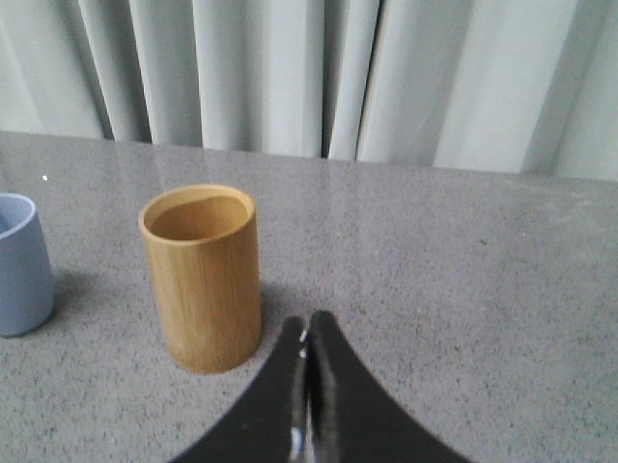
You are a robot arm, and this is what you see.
**Question:** Which sits in front relative to the camera, the bamboo cylinder at <203, 277> or the spot at <450, 202>? Reply in plain English.
**Answer:** Of the bamboo cylinder at <203, 277> and the spot at <450, 202>, the shallower in depth is the bamboo cylinder at <203, 277>.

**Question:** Do you think the spot at <502, 407> or the spot at <192, 172> is closer to the camera? Reply in plain English.
**Answer:** Of the spot at <502, 407> and the spot at <192, 172>, the one in front from the camera's view is the spot at <502, 407>.

**Question:** Work out how much farther the spot at <203, 93> lies from the camera than the spot at <336, 207> does. Measure in inches. Reply in plain English.
**Answer:** The spot at <203, 93> is farther from the camera than the spot at <336, 207> by 4.3 inches.

**Question:** When you look at this photo, can you tell me which of the two, the spot at <291, 437> or the spot at <180, 135>, is positioned farther away from the camera that took it? Reply in plain English.
**Answer:** For the spot at <291, 437> versus the spot at <180, 135>, the deeper object is the spot at <180, 135>.

**Question:** Determine the distance from the spot at <450, 202> to the bamboo cylinder at <203, 277>. Measure in inches. Reply in plain English.
**Answer:** The actual distance between the spot at <450, 202> and the bamboo cylinder at <203, 277> is close to 15.4 inches.

**Question:** Checking: how far is the spot at <336, 207> from the spot at <203, 93>? Measure in inches. Reply in plain English.
**Answer:** Between the spot at <336, 207> and the spot at <203, 93>, the distance is 11.0 inches.

